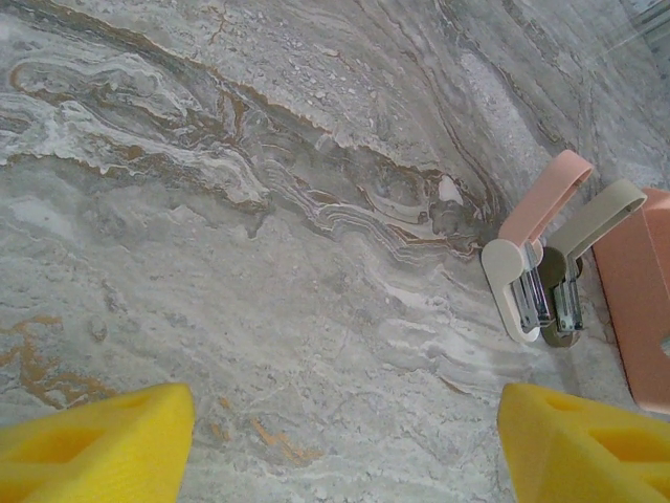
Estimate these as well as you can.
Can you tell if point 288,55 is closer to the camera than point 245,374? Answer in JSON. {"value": false}
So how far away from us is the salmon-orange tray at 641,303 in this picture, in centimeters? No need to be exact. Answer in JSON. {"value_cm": 31}
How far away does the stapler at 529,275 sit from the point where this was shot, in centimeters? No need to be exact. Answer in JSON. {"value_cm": 24}
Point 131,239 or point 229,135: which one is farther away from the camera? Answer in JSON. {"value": "point 229,135"}
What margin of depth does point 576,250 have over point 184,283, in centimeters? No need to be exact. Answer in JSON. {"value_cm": 12}
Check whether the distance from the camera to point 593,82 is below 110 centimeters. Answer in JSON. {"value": true}
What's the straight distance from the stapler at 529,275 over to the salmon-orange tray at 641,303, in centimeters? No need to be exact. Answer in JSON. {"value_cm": 14}
